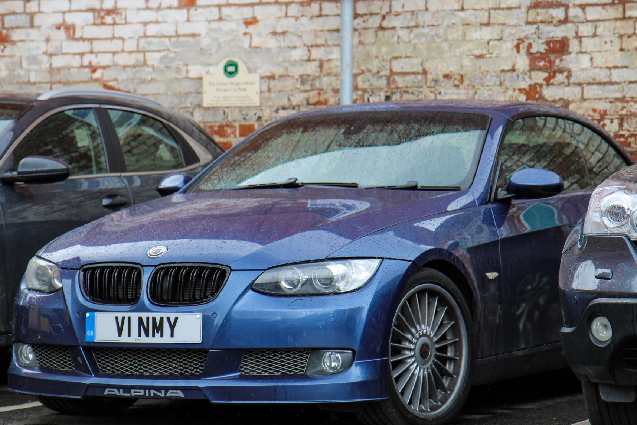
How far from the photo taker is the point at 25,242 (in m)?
6.39

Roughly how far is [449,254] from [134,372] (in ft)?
4.76

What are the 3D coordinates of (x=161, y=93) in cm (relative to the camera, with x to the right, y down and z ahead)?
(-177, -134, 1273)

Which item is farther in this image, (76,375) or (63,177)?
(63,177)

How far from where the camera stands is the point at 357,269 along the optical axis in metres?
4.58

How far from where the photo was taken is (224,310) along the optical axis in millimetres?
4543

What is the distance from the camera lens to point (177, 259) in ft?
15.3

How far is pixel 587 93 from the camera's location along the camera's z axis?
1173 centimetres

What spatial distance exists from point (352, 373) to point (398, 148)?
1.53 m

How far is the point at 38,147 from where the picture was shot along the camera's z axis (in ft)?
21.9

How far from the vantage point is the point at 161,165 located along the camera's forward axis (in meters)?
7.42

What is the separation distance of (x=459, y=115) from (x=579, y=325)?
203 centimetres

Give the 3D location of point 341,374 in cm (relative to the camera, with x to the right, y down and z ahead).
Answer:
(9, 64, 450)

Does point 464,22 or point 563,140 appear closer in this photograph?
point 563,140

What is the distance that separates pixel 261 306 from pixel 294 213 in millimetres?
585

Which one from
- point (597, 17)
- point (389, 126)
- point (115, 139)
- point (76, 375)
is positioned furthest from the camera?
point (597, 17)

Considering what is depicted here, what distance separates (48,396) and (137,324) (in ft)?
2.25

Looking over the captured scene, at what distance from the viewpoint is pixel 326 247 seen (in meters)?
4.59

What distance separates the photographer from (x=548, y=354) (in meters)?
5.63

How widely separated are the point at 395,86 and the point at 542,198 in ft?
21.4

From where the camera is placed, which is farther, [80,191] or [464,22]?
[464,22]

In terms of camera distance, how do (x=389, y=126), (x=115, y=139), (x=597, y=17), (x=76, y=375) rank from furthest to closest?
(x=597, y=17) → (x=115, y=139) → (x=389, y=126) → (x=76, y=375)

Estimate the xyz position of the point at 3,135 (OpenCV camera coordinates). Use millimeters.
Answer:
(-1826, -446, 6518)
